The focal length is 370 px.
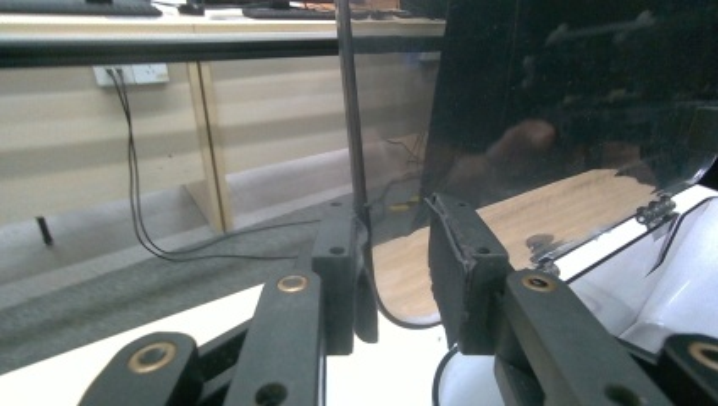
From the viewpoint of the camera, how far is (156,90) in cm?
103.2

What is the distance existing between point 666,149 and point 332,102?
128.0 cm

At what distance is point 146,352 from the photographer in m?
0.058

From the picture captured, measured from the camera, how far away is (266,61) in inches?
47.01

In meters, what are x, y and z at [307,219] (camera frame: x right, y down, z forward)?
(-0.220, 0.065, 1.546)

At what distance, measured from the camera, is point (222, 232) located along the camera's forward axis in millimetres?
1415

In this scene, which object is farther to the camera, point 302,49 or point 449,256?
point 302,49

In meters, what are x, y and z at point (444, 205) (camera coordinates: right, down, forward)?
(0.025, 0.001, 0.110)

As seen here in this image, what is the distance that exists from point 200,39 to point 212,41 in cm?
2.3

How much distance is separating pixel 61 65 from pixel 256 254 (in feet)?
2.727

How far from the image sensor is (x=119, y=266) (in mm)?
1228

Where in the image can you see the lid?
[542,102]

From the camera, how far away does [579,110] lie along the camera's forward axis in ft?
0.562

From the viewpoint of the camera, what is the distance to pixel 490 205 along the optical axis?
0.161m

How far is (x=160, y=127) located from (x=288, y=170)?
83.7 cm

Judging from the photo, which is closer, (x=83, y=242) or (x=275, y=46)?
(x=275, y=46)

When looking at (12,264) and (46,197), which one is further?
(12,264)

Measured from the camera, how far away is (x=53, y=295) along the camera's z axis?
3.650 feet
